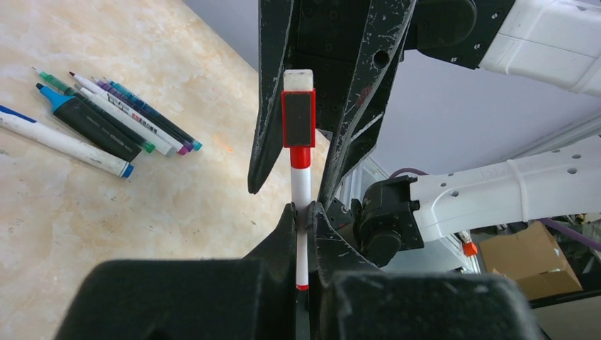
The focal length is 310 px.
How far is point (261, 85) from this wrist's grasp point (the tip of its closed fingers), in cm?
6.9

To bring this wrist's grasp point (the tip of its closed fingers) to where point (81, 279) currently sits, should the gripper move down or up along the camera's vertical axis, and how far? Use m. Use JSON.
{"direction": "down", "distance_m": 0.065}

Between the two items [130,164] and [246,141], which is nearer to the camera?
[130,164]

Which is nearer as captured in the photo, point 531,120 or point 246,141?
point 246,141

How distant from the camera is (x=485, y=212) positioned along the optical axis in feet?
1.043

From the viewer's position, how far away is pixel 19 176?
23.7 centimetres

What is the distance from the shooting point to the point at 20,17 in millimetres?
300

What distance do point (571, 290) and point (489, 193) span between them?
3881mm

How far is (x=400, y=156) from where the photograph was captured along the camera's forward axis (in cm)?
69.3

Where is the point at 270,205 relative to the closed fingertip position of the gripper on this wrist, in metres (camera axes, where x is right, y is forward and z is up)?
(-0.048, 0.267, -0.028)

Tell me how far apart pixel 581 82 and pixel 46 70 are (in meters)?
0.464

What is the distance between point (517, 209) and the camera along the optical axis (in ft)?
1.005

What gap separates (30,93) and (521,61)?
1.348 feet

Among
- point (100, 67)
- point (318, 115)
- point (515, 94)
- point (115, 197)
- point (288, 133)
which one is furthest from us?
point (515, 94)

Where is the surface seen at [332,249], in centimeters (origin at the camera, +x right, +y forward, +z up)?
(0.8, 9.0, -2.3)

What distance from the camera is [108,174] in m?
0.284

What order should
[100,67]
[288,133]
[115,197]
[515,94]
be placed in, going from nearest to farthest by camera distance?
[288,133], [115,197], [100,67], [515,94]

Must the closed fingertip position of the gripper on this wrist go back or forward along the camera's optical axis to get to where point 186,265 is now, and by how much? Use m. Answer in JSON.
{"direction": "back", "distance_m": 0.115}

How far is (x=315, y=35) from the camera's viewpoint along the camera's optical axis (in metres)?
0.178

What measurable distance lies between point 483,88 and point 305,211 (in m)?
0.566

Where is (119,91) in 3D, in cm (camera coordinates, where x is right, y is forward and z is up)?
(-20.1, 32.8, 8.5)

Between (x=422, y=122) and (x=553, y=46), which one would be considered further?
(x=422, y=122)

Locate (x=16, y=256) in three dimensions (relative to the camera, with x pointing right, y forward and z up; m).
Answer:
(-0.203, 0.213, -0.061)

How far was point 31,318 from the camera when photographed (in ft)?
0.669

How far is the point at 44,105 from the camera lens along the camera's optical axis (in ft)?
0.902

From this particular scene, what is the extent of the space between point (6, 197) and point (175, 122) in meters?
0.176

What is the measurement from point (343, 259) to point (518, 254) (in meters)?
3.896
